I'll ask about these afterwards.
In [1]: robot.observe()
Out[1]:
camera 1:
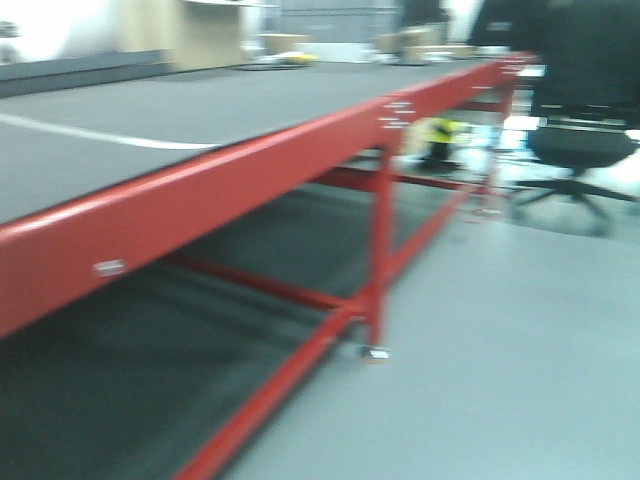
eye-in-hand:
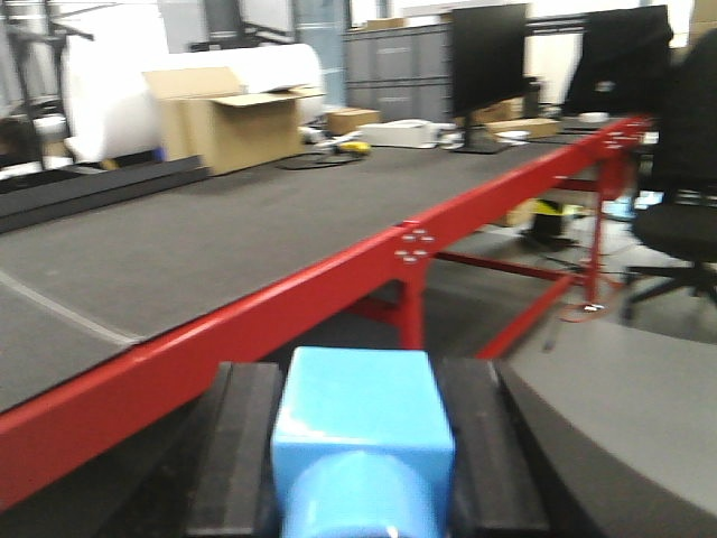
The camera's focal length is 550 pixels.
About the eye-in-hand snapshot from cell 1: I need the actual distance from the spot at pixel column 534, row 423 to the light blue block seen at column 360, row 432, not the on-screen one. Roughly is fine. Approximately 3cm.
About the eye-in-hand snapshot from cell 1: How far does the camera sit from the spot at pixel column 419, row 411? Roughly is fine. Approximately 10cm.
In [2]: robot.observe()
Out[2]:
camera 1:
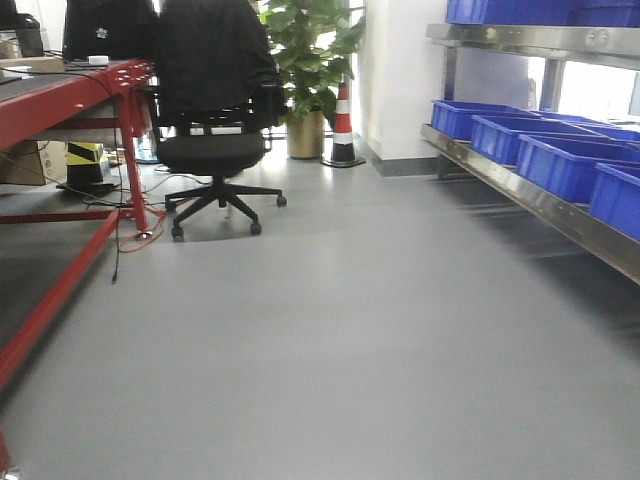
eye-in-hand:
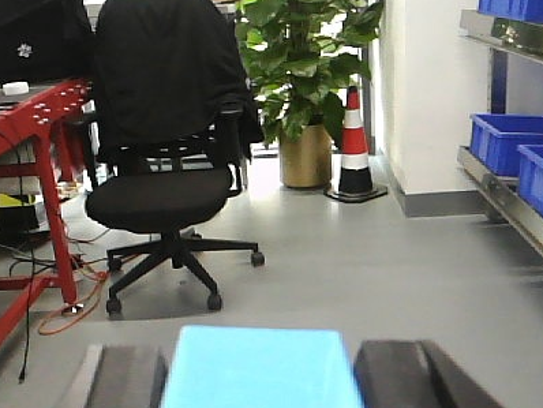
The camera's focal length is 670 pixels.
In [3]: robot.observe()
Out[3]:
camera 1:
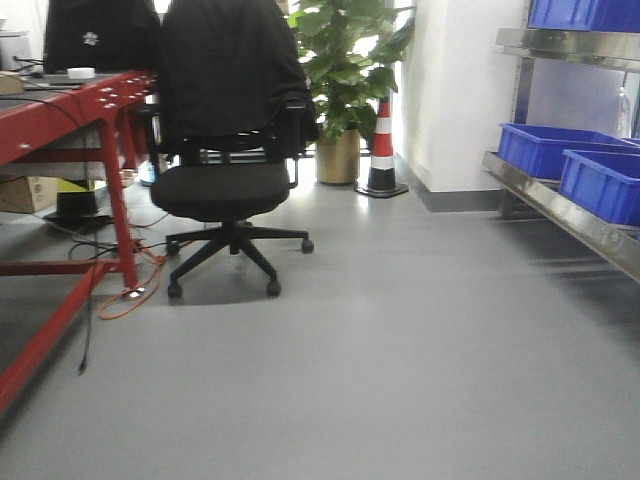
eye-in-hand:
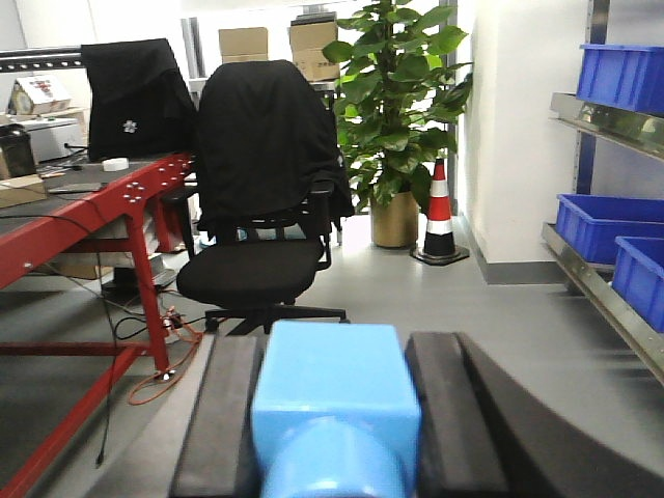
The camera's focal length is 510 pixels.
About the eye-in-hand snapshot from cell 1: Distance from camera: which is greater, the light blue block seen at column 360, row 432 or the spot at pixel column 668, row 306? The spot at pixel column 668, row 306.
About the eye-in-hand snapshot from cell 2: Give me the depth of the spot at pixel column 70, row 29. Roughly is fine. Approximately 236cm.
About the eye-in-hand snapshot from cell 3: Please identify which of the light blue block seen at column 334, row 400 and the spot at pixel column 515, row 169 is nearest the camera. The light blue block seen at column 334, row 400.
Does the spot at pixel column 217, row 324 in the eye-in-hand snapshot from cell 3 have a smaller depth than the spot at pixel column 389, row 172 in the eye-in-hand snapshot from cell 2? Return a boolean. True
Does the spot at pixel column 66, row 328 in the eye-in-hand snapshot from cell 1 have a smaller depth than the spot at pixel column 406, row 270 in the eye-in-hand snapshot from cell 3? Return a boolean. True
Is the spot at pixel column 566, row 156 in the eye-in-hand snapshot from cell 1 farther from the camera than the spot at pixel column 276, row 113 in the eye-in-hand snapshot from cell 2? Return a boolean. False
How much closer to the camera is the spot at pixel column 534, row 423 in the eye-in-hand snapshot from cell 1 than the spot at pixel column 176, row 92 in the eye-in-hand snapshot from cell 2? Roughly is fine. 242cm.
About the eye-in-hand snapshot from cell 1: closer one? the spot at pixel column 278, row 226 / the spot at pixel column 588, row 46 The spot at pixel column 278, row 226.
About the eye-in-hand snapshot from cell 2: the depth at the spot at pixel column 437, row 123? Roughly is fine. Approximately 280cm.
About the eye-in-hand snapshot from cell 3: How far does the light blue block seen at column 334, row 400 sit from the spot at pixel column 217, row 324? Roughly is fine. Approximately 227cm.
